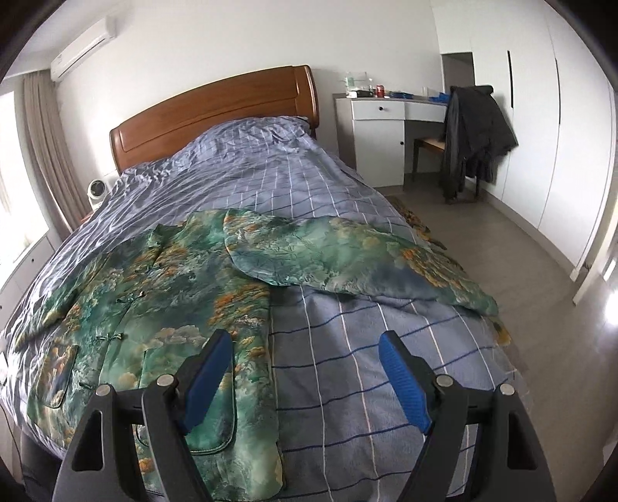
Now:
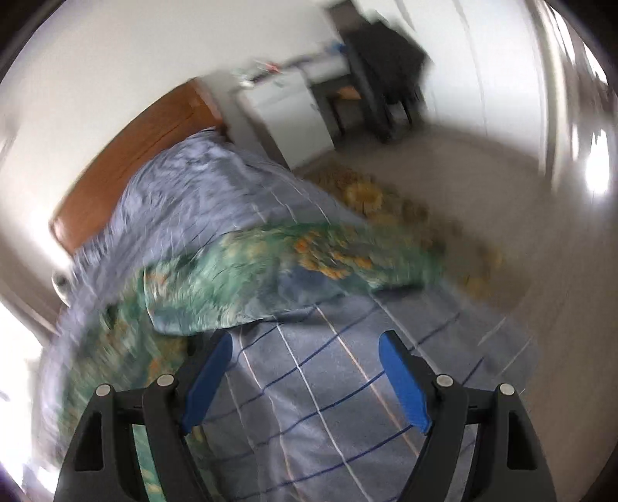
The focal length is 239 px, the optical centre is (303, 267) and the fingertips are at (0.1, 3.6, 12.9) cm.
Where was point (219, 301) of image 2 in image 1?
[329, 266]
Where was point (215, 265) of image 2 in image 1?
[324, 237]
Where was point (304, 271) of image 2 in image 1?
[412, 272]
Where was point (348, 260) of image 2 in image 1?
[445, 277]
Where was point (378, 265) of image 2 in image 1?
[465, 288]
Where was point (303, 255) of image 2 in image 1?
[410, 261]
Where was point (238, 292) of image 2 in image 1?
[351, 266]
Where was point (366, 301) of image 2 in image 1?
[448, 310]
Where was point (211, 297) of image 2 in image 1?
[319, 261]
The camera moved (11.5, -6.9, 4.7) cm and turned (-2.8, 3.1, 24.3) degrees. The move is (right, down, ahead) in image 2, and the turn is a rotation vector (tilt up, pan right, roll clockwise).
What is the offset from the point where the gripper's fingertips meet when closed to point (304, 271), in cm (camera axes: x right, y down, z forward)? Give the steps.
In image 1: (412, 272)
Lens distortion: too large to triangulate
Depth by eye: about 25.2 cm
Right of the camera = (x - centre x) * depth / focal length = (304 - 303) * 25.2 / 239 = 0.1 cm
Down from the camera = (y - centre y) * depth / focal length = (271 - 267) * 25.2 / 239 = 0.4 cm
Offset = (right, down, depth) - fingertips = (0.1, 0.4, 25.2) - (0.1, 3.6, 12.9) = (0.0, -3.2, 12.3) cm
Would closing now pinch that exact spot? no
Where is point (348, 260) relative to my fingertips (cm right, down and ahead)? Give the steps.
In image 1: (445, 277)
Lens distortion: too large to triangulate
Depth by eye: about 24.0 cm
Right of the camera = (x - centre x) * depth / focal length = (348 - 303) * 24.0 / 239 = 4.5 cm
Down from the camera = (y - centre y) * depth / focal length = (260 - 267) * 24.0 / 239 = -0.7 cm
Offset = (right, down, depth) - fingertips = (4.5, -0.7, 24.0) - (0.1, 3.6, 12.9) = (4.4, -4.3, 11.1) cm
Would closing now pinch that exact spot? no
